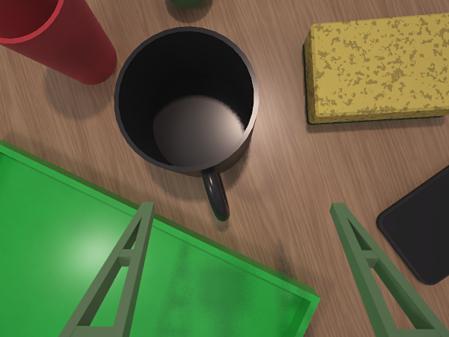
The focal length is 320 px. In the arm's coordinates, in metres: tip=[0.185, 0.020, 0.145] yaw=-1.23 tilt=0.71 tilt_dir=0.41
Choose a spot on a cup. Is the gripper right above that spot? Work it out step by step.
Cup: at (53, 42)
Going straight down, the gripper lands at: (240, 197)
Error right in the image ≈ -0.117 m
Error up in the image ≈ 0.099 m
Image right, in the arm's axes = (cos(yaw), sin(yaw)) = (cos(-1.23), sin(-1.23)) = (0.334, -0.942)
Image up, in the arm's axes = (-sin(yaw), cos(yaw)) = (0.942, 0.334)
Move = error right * image right + error up * image up = -0.117 * (0.334, -0.942) + 0.099 * (0.942, 0.334) = (0.054, 0.143) m
Goal = tip + move = (0.185, 0.020) + (0.054, 0.143) = (0.239, 0.163) m
Length of the move = sqrt(0.054^2 + 0.143^2) = 0.153 m
Lined up (within 0.02 m)? 0.153 >= 0.02, so no
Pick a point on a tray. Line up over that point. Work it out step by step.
Tray: at (69, 244)
Going straight down, the gripper lands at: (240, 197)
Error right in the image ≈ -0.152 m
Error up in the image ≈ -0.042 m
Image right, in the arm's axes = (cos(yaw), sin(yaw)) = (cos(-1.23), sin(-1.23)) = (0.334, -0.942)
Image up, in the arm's axes = (-sin(yaw), cos(yaw)) = (0.942, 0.334)
Move = error right * image right + error up * image up = -0.152 * (0.334, -0.942) + (-0.042) * (0.942, 0.334) = (-0.090, 0.129) m
Goal = tip + move = (0.185, 0.020) + (-0.090, 0.129) = (0.095, 0.149) m
Length of the move = sqrt((-0.090)^2 + 0.129^2) = 0.157 m
Lined up to begin with (within 0.02 m)? 0.157 >= 0.02, so no
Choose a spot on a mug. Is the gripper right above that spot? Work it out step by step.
Mug: at (189, 106)
Going straight down, the gripper lands at: (240, 197)
Error right in the image ≈ -0.044 m
Error up in the image ≈ 0.079 m
Image right, in the arm's axes = (cos(yaw), sin(yaw)) = (cos(-1.23), sin(-1.23)) = (0.334, -0.942)
Image up, in the arm's axes = (-sin(yaw), cos(yaw)) = (0.942, 0.334)
Move = error right * image right + error up * image up = -0.044 * (0.334, -0.942) + 0.079 * (0.942, 0.334) = (0.060, 0.068) m
Goal = tip + move = (0.185, 0.020) + (0.060, 0.068) = (0.245, 0.088) m
Length of the move = sqrt(0.060^2 + 0.068^2) = 0.091 m
Lined up (within 0.02 m)? 0.091 >= 0.02, so no
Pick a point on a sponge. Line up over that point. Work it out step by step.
Sponge: at (377, 69)
Going straight down, the gripper lands at: (240, 197)
Error right in the image ≈ 0.102 m
Error up in the image ≈ 0.096 m
Image right, in the arm's axes = (cos(yaw), sin(yaw)) = (cos(-1.23), sin(-1.23)) = (0.334, -0.942)
Image up, in the arm's axes = (-sin(yaw), cos(yaw)) = (0.942, 0.334)
Move = error right * image right + error up * image up = 0.102 * (0.334, -0.942) + 0.096 * (0.942, 0.334) = (0.124, -0.064) m
Goal = tip + move = (0.185, 0.020) + (0.124, -0.064) = (0.309, -0.044) m
Length of the move = sqrt(0.124^2 + (-0.064)^2) = 0.140 m
Lined up to begin with (within 0.02 m)? 0.140 >= 0.02, so no
